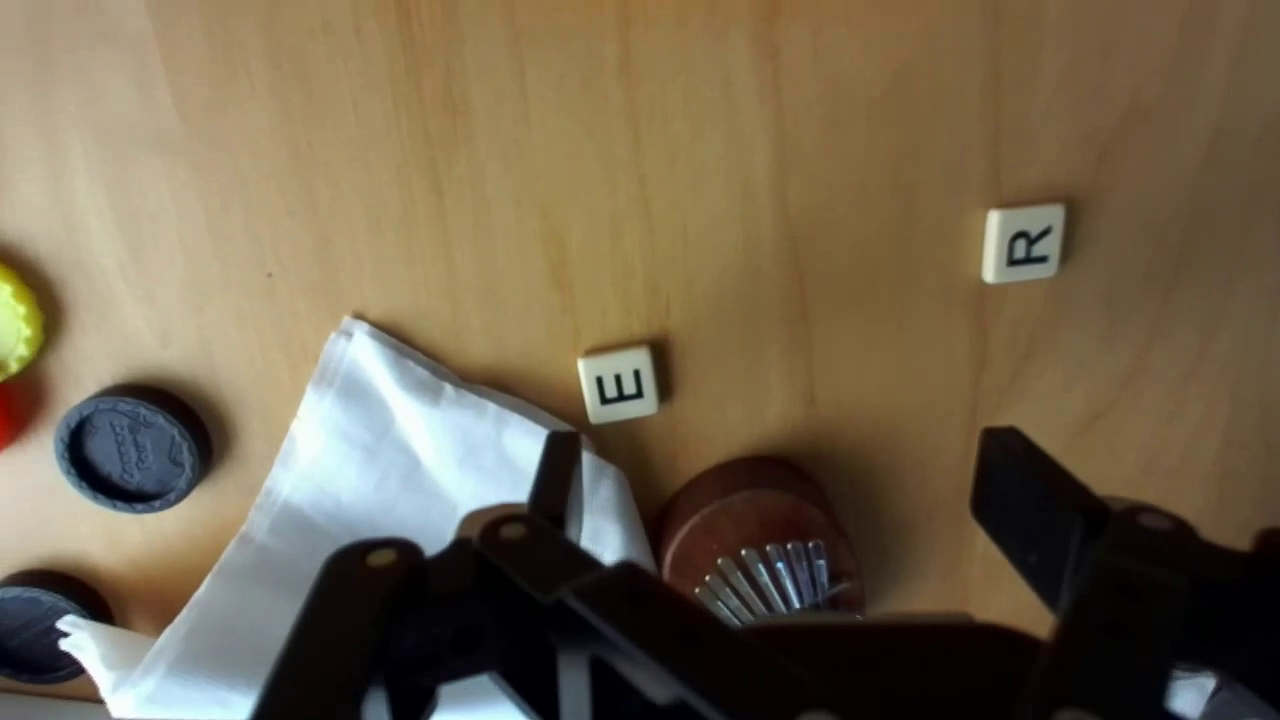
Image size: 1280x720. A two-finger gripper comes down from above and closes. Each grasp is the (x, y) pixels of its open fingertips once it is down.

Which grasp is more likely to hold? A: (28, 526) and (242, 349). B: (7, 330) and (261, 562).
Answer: A

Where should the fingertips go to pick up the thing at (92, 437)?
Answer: [[11, 442], [265, 451]]

